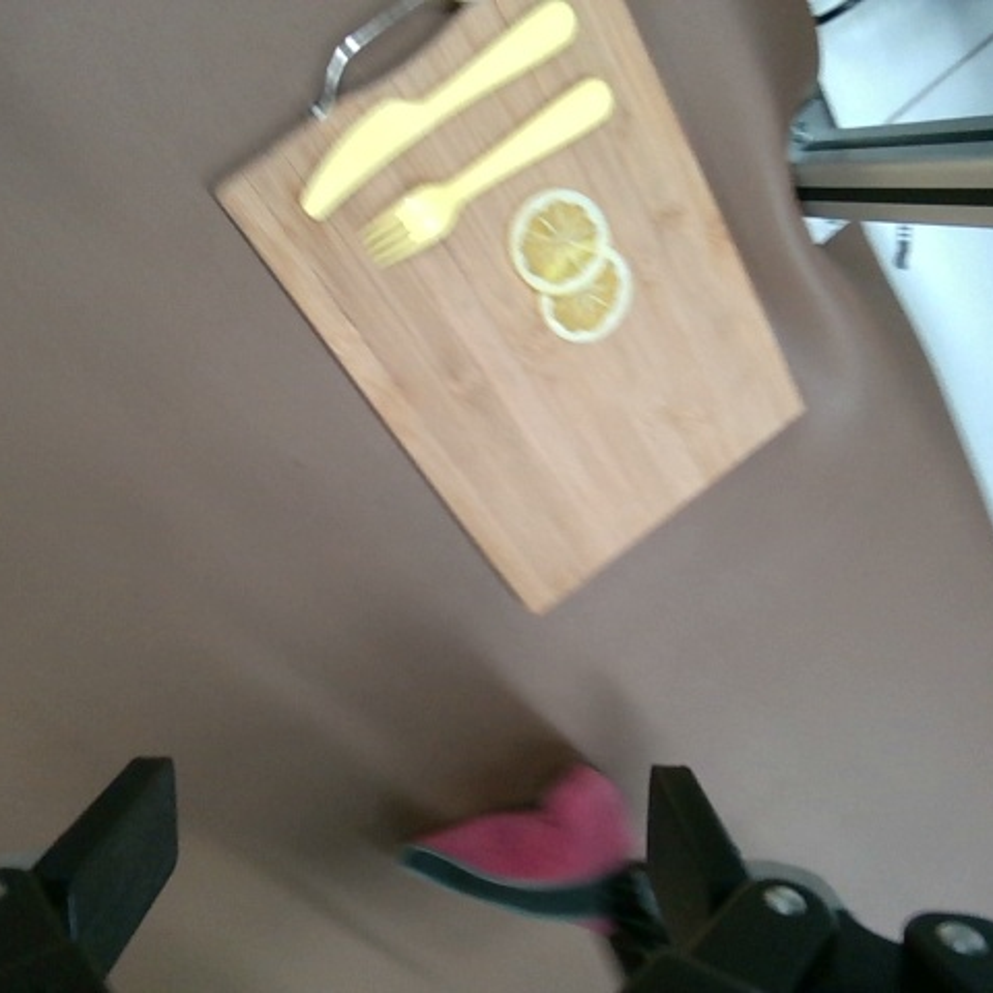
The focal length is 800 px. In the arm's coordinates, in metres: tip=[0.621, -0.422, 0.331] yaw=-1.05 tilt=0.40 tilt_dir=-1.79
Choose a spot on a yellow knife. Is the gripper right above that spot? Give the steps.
Yellow knife: pixel (389, 125)
Going straight down, the gripper lands at: (272, 424)
Offset right in the picture ≈ 0.072 m
Offset up in the picture ≈ 0.158 m
Picture right, in the arm's axes = (cos(yaw), sin(yaw)) = (cos(-1.05), sin(-1.05)) = (0.498, -0.867)
Picture up, in the arm's axes = (-sin(yaw), cos(yaw)) = (0.867, 0.498)
Move = offset right × picture right + offset up × picture up = 0.072 × (0.498, -0.867) + 0.158 × (0.867, 0.498) = (0.173, 0.016) m
New position = tip + move = (0.621, -0.422) + (0.173, 0.016) = (0.794, -0.406) m
Distance to move = √(0.173² + 0.016²) = 0.174 m
Lined up (within 0.02 m)? 0.174 ≥ 0.02, so no
